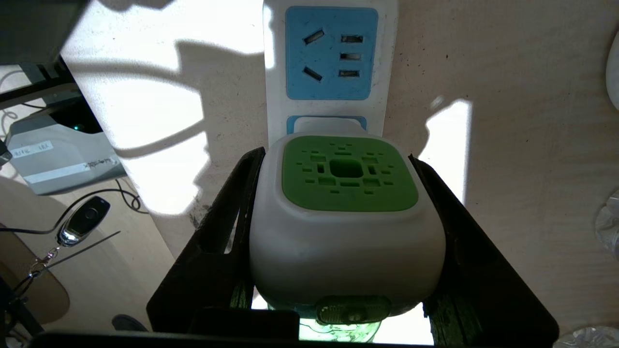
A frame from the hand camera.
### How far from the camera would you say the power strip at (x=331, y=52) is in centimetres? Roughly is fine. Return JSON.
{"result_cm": 13}

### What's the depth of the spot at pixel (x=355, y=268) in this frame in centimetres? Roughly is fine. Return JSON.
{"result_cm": 7}

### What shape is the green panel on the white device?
It is roughly a rectangle with rounded corners.

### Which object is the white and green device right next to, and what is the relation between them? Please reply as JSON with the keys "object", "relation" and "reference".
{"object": "white and green device", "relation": "next to", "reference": "power strip"}

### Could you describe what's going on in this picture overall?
A dark gripper is around a white device with a green top, right by a white and blue power strip on a pale surface. Bright patches of light and strong shadows fall across the scene. Off to the left are a grey device, some cables and what looks like a key fob.

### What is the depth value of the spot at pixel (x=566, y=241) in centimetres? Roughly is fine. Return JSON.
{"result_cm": 22}

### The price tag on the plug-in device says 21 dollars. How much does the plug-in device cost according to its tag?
21 dollars

